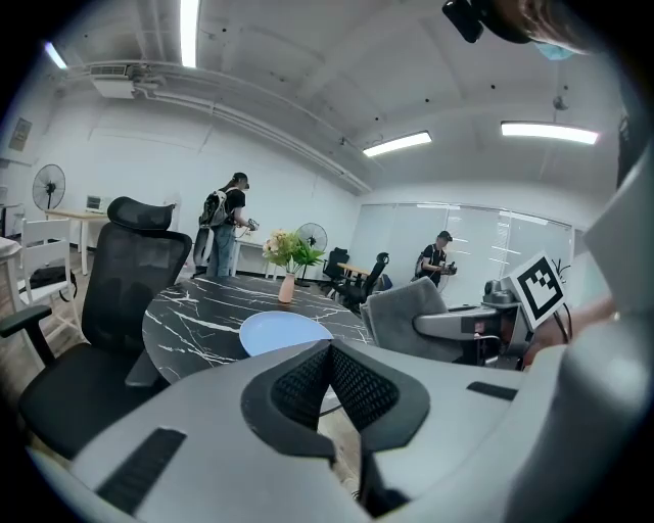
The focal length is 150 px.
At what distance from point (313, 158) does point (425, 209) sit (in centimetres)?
254.1

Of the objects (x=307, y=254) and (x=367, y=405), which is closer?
(x=367, y=405)

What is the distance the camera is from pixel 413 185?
2910 mm

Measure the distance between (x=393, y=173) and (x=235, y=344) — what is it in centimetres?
429.1

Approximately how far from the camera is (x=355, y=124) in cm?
258.9

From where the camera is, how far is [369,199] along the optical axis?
3.797 meters

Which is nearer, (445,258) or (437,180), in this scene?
(445,258)

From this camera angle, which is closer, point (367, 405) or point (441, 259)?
point (367, 405)

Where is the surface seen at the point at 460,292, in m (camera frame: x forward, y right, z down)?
(2.060, 2.226, 0.473)

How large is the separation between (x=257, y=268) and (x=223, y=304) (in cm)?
276.5

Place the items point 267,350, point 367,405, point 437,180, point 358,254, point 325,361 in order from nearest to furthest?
1. point 367,405
2. point 325,361
3. point 267,350
4. point 437,180
5. point 358,254

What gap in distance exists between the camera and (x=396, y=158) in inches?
122.49

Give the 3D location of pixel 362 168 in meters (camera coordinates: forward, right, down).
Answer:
(3.623, 0.957, -2.540)

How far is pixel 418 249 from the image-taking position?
2.727m

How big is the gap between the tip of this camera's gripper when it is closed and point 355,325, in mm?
555

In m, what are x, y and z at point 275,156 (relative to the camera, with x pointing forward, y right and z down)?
(2.714, -1.037, -2.215)

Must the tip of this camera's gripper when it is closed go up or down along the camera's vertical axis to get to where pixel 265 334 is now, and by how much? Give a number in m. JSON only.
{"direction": "down", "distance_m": 0.140}

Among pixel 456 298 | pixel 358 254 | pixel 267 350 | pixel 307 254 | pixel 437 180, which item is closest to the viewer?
pixel 267 350

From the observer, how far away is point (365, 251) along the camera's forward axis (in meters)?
3.667

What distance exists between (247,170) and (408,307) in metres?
3.373

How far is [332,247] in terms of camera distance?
3892 mm

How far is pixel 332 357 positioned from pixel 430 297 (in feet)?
0.540

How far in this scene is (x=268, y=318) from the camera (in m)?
0.452

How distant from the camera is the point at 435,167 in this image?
2523 mm

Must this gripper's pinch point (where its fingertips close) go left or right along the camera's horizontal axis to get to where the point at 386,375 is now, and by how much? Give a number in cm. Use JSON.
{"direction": "right", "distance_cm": 2.0}

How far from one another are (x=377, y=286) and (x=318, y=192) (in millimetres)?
2474

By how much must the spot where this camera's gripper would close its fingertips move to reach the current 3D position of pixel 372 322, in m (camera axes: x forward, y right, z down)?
(0.085, 0.054, 0.025)
